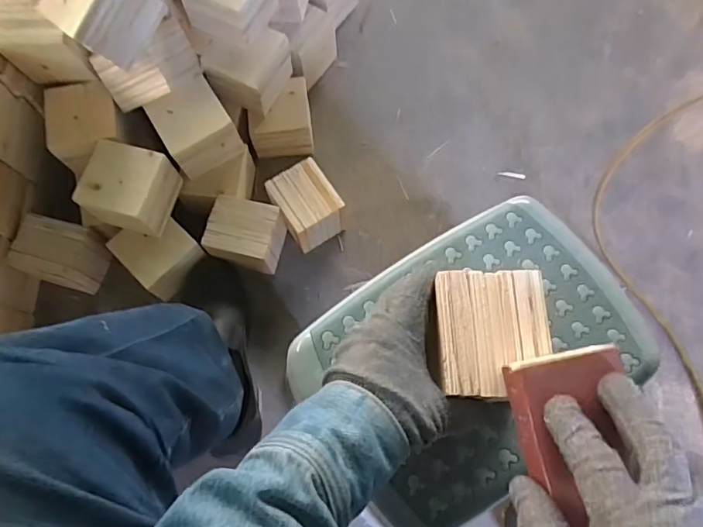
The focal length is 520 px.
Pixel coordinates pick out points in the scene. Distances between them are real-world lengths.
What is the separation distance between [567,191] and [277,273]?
1.613 ft

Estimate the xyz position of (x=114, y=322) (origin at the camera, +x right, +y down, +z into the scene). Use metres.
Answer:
(-0.239, 0.060, 0.519)

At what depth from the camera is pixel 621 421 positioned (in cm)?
30.6

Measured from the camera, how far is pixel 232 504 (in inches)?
11.89

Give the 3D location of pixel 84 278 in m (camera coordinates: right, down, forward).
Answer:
(-0.416, 0.023, 0.802)

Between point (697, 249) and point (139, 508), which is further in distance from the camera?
point (697, 249)

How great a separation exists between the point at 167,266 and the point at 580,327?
1.826 ft

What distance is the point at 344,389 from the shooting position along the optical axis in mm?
361

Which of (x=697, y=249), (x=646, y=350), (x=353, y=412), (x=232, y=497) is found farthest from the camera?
(x=697, y=249)

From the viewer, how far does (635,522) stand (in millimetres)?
262

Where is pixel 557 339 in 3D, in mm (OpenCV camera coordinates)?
(189, 70, 472)

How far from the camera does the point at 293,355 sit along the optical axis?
481 millimetres

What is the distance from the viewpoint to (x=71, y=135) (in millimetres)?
753

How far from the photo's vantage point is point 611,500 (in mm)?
272

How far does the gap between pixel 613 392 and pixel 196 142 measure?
0.618 metres

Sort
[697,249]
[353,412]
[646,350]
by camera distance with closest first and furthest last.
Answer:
[353,412], [646,350], [697,249]

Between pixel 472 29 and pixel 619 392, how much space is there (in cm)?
80.8

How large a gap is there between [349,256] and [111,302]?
15.63 inches

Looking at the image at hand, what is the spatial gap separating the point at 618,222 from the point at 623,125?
183mm

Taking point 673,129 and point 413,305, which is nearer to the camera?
point 413,305

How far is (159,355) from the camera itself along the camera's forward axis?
1.752 ft

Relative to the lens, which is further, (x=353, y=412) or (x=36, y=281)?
(x=36, y=281)

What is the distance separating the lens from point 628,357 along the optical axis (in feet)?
1.522
